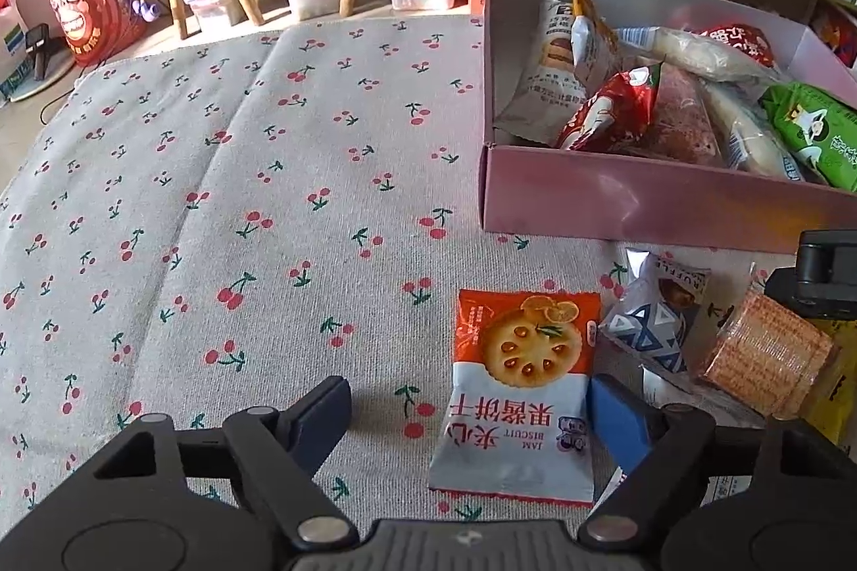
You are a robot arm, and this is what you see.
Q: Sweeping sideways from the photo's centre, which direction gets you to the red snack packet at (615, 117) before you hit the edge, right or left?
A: right
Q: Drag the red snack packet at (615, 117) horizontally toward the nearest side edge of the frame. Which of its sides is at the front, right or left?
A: right
